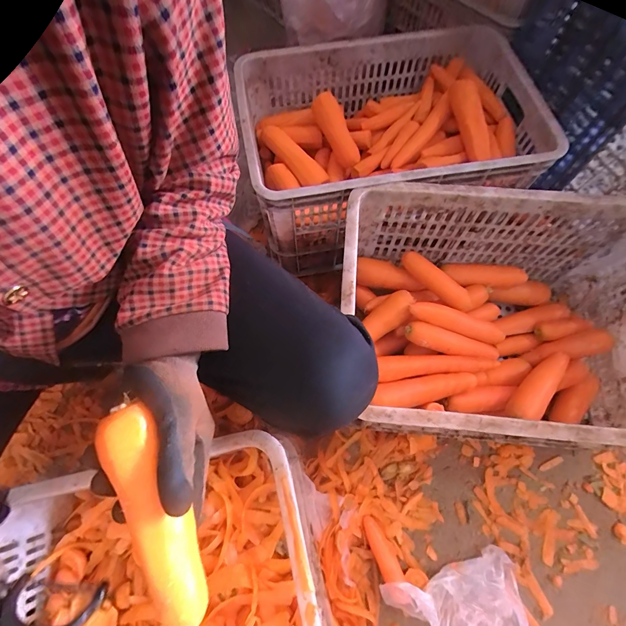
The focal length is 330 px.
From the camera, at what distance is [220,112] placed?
0.264 m

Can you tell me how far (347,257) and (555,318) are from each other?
45.5cm

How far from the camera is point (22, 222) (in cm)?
20.1

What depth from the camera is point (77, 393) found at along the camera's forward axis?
0.677 metres

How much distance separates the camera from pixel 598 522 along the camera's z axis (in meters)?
0.581

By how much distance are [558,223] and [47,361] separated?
2.356 ft

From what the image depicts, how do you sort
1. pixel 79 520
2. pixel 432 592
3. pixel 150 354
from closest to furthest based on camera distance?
1. pixel 150 354
2. pixel 79 520
3. pixel 432 592

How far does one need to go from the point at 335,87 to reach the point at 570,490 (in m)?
0.906

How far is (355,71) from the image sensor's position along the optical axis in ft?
2.184

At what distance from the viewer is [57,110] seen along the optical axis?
0.187m

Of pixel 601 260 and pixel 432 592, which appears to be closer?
pixel 432 592

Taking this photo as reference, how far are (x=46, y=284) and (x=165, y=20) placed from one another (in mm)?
197

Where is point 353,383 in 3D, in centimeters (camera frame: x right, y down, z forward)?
(3.5, 6.1, 28.6)

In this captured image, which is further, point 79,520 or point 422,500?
point 422,500

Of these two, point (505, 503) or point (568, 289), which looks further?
point (568, 289)

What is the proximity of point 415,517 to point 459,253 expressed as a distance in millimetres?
488

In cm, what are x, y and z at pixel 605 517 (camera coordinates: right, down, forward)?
(51.6, 36.1, 58.2)

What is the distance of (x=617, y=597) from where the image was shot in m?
0.542

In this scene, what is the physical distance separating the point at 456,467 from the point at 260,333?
0.525 m

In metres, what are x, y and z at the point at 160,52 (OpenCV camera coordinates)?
(-0.087, -0.148, 0.188)

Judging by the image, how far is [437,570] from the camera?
55.8 cm

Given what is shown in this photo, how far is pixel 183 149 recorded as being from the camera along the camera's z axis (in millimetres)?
273

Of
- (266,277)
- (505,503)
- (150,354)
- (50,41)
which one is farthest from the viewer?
(505,503)
